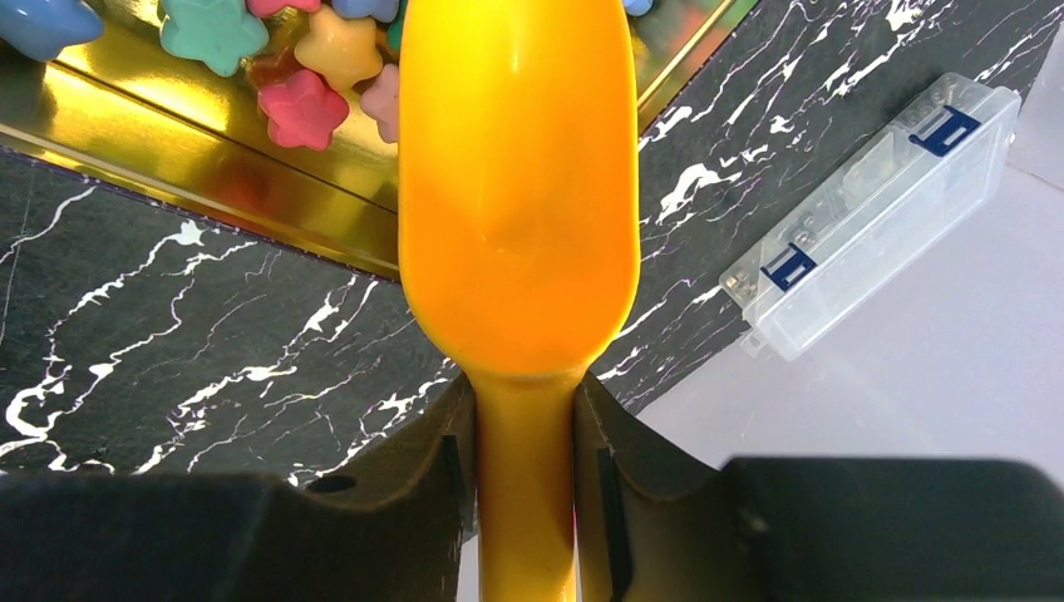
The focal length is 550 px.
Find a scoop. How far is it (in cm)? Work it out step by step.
Pixel: (518, 207)
Edges: (408, 300), (631, 300)
Apparent size = 631 - 408 = 223 px
True size ~ 5.5 cm
Distance = focal length * true size / apparent size = 550 * 5.5 / 223 = 13.6 cm
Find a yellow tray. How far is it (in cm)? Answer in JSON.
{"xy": [119, 112], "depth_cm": 13.4}
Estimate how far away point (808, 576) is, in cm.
2.9
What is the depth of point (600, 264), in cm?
13.7
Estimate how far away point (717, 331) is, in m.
0.46
